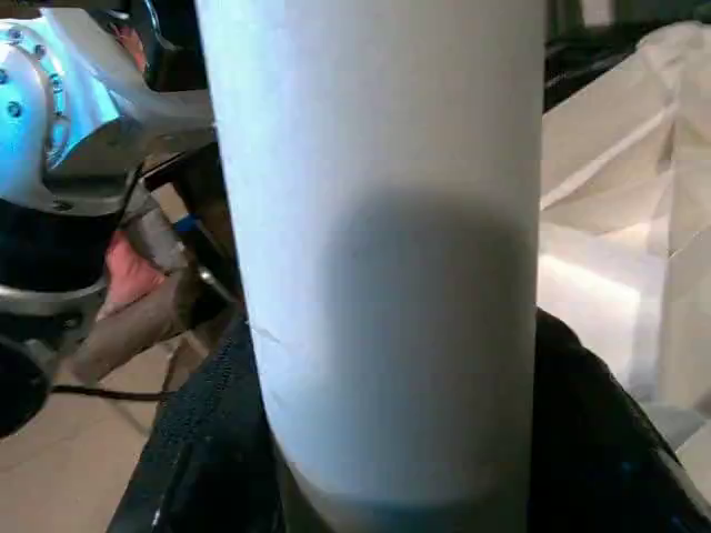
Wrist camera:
How long would a straight line from the point at (270, 389) to the leg @ (377, 222) be (m)?
Answer:
~0.031 meters
What's the z-distance of the leg @ (377, 222) from the camera (m)?
Answer:
~0.053 meters
For the log: distance between the point at (456, 149) and the point at (472, 312) (m)?
Answer:
~0.021 meters
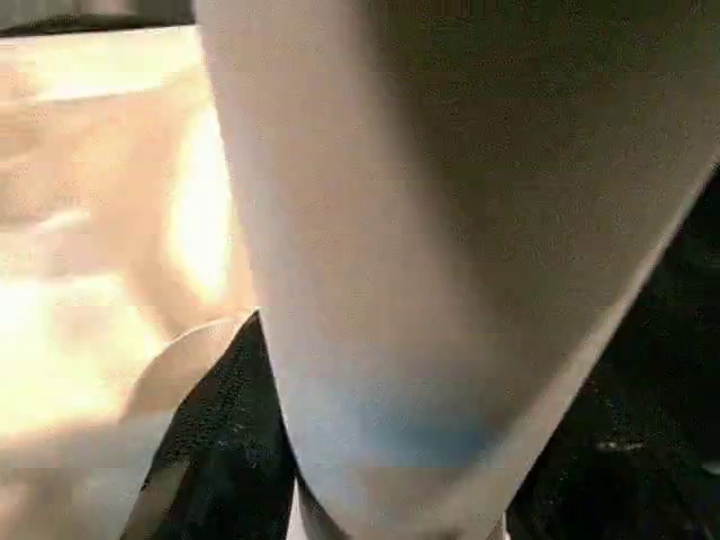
How long would a straight line from the point at (230, 366) to the leg @ (426, 225) be (m)?
Answer:
~0.047 meters
What's the z-distance of the leg @ (426, 225) from the camera (m)?
Answer:
~0.044 meters
For the log: distance between the point at (621, 513) and the point at (595, 447) (m)?
Answer:
~0.009 meters
